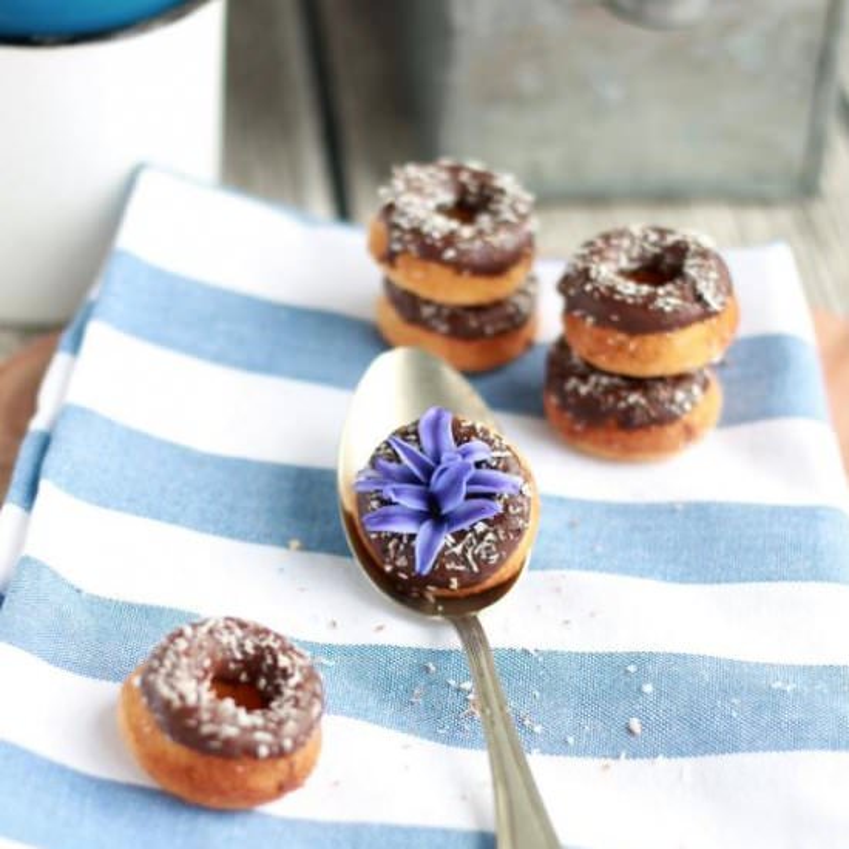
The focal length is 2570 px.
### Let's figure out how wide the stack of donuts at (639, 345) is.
3.6 centimeters.

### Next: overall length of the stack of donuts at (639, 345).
5.4 centimeters.

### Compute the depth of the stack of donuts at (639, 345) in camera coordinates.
58.2 centimeters.

